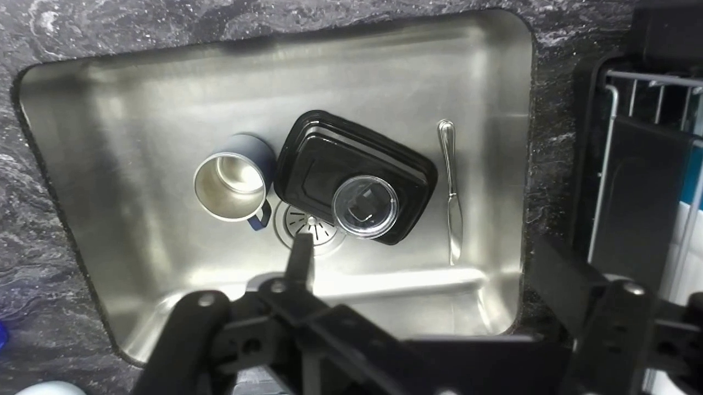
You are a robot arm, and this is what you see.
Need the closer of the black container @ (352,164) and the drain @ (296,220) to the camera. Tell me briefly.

Closer: the black container

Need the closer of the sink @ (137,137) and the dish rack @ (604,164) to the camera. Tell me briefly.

Closer: the dish rack

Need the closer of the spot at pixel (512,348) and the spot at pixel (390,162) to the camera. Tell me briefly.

Closer: the spot at pixel (512,348)

